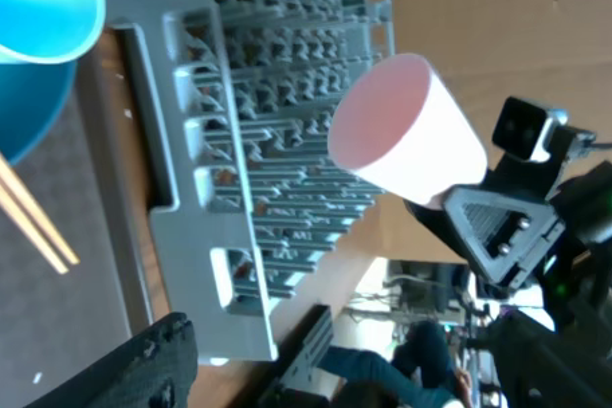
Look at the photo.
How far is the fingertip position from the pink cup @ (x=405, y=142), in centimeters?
My estimate: 14 centimeters.
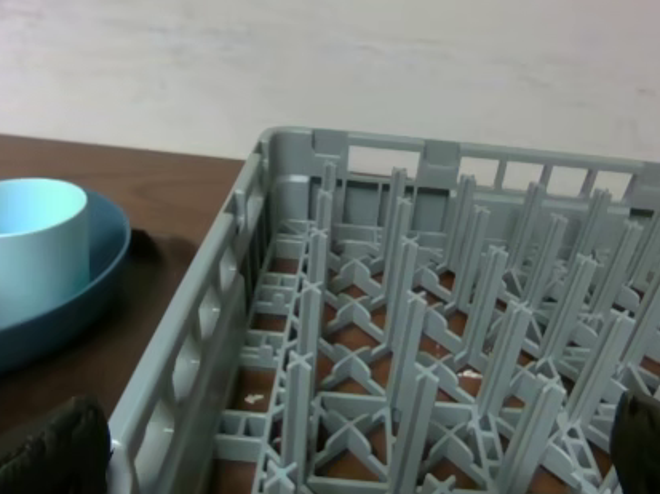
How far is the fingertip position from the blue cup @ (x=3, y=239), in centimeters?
My estimate: 26 centimeters.
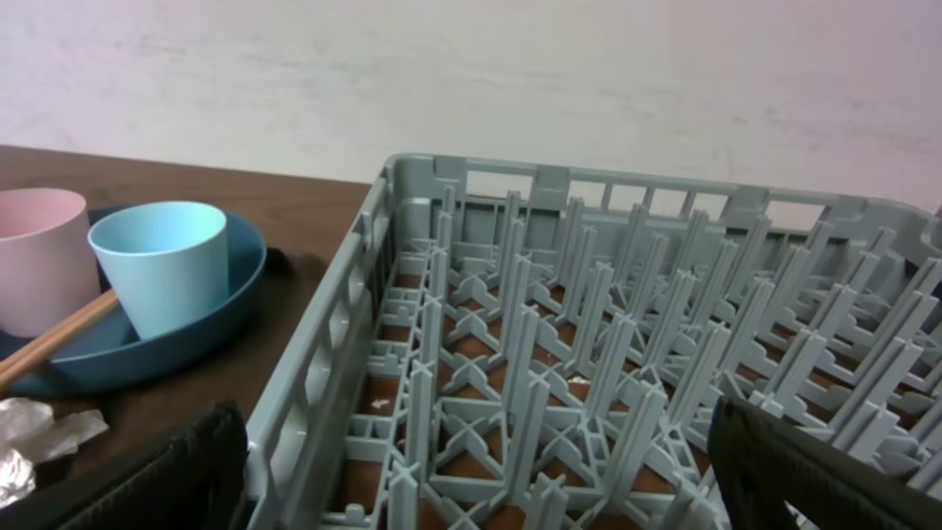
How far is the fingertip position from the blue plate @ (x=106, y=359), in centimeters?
My estimate: 26 centimeters.
